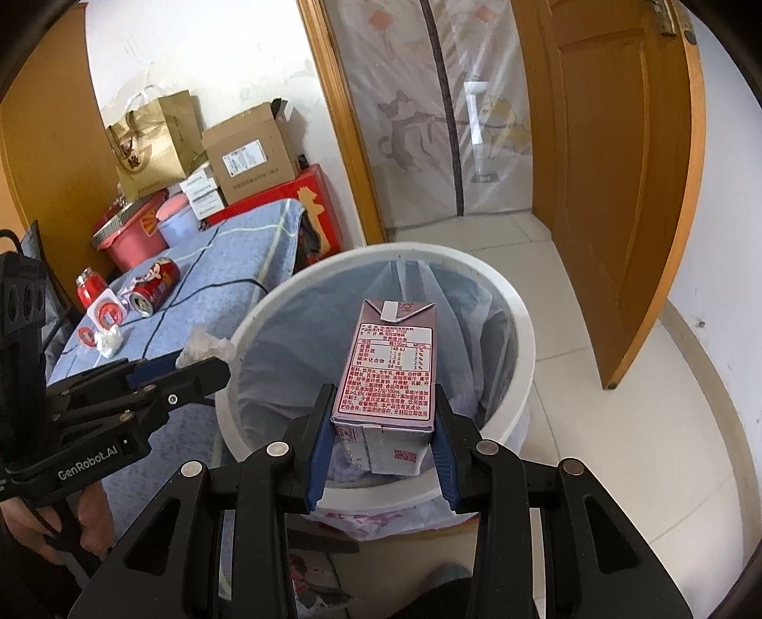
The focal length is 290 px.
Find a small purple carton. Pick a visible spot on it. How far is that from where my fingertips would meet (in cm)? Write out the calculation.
Where the fingertips would meet: pixel (381, 401), depth ≈ 12.9 cm
Small purple carton: pixel (382, 417), depth ≈ 9.6 cm
Forward = object depth - fingertip depth = 9.6 - 12.9 = -3.3 cm
Right of the fingertips ≈ 0.0 cm
Down from the fingertips ≈ -0.3 cm
Distance = sqrt(forward^2 + right^2 + down^2) = sqrt((-3.3)^2 + 0.0^2 + (-0.3)^2) = 3.3 cm
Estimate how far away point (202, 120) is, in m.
0.718
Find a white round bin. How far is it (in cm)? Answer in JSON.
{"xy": [366, 512], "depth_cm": 12.2}
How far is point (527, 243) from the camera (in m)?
1.111
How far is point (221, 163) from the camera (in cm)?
69.8
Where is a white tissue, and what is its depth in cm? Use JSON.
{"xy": [202, 344], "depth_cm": 14.4}
